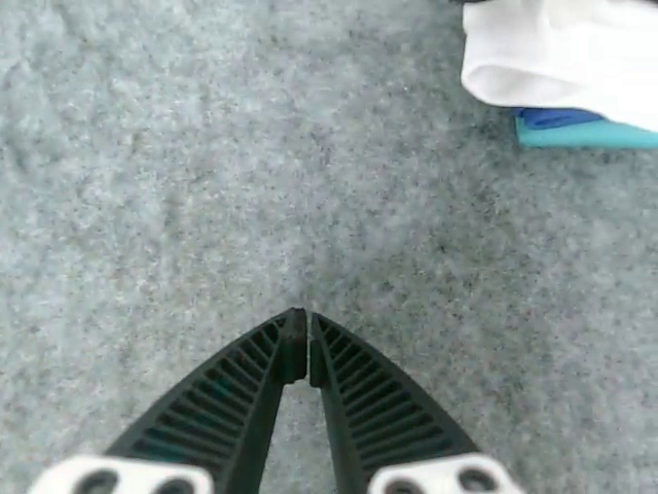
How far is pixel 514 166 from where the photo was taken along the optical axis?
0.141m

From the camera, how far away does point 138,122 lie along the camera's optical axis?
0.146 m

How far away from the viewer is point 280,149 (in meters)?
0.143

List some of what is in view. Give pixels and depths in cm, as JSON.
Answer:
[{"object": "white shirt", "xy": [565, 50], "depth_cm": 10.4}]

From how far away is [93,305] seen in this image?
0.461 feet

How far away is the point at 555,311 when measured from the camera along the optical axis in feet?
0.448

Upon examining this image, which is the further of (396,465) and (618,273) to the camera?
(618,273)

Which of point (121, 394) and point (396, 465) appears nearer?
point (396, 465)

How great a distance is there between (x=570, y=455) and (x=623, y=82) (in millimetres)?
100

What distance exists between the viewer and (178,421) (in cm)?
8.7

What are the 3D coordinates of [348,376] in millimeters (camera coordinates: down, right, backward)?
(29, 2, -105)

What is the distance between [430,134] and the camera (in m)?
0.143

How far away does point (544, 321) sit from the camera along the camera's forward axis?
136 mm

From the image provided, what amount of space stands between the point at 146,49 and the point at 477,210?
4.54 inches

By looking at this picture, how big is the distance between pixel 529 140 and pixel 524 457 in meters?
0.091

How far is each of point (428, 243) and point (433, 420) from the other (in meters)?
0.062

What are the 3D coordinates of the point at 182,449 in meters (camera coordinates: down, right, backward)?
(0.034, -0.027, -0.080)

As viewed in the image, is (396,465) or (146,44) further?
(146,44)
